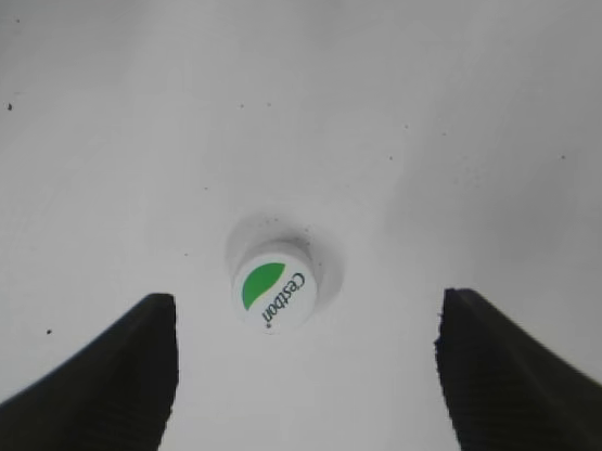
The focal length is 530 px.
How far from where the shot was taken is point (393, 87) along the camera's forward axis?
0.183 meters

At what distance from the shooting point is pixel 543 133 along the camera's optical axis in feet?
0.612

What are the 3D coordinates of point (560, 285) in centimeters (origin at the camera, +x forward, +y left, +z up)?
(20.0, -9.8, -2.3)

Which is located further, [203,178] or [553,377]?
[203,178]

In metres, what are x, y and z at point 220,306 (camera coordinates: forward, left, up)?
(0.202, 0.030, -0.030)

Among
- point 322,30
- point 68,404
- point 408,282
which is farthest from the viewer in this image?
point 408,282

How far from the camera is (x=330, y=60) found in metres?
0.181

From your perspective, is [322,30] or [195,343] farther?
[195,343]

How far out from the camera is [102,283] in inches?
7.86

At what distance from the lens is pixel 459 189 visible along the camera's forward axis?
0.191 meters

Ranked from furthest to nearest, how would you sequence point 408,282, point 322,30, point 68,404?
point 408,282
point 322,30
point 68,404

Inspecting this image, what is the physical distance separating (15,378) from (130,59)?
0.421 feet

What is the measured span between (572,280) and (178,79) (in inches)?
6.34

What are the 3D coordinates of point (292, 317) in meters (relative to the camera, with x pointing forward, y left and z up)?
(0.191, 0.003, -0.033)

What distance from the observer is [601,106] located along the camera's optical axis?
0.184m

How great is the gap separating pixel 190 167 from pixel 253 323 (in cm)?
6.0

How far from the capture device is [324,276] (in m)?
0.199

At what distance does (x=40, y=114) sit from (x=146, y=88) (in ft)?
0.123

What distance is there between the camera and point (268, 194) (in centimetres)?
19.2

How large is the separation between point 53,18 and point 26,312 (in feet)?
0.345

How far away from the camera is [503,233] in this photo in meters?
0.195

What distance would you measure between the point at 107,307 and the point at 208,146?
0.235 feet
